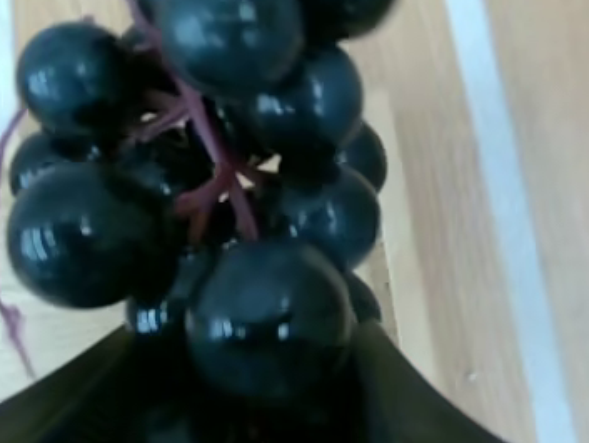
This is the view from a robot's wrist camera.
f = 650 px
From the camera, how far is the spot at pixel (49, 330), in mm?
205 mm
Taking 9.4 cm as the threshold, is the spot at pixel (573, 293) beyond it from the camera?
yes
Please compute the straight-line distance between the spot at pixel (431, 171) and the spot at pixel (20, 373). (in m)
0.14 m
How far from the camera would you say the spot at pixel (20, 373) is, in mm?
205 mm
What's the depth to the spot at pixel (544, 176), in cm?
21 cm
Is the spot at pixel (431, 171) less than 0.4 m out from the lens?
yes
